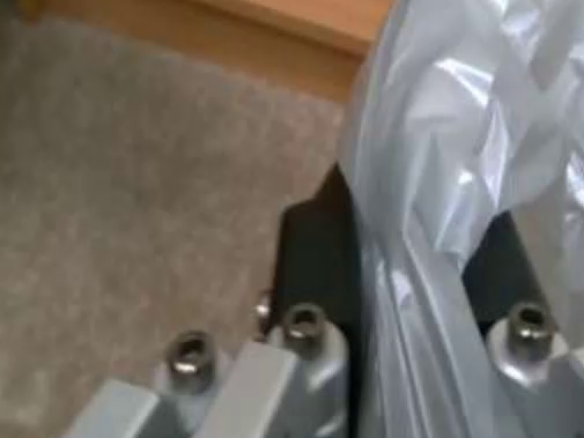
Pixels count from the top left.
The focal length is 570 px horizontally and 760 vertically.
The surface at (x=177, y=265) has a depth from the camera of 15.6 in.
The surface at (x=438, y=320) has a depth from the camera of 3.8 in.
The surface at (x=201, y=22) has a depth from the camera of 17.7 in.
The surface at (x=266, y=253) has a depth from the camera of 16.1 in.
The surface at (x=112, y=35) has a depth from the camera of 18.5 in.
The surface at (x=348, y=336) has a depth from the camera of 3.9 in.
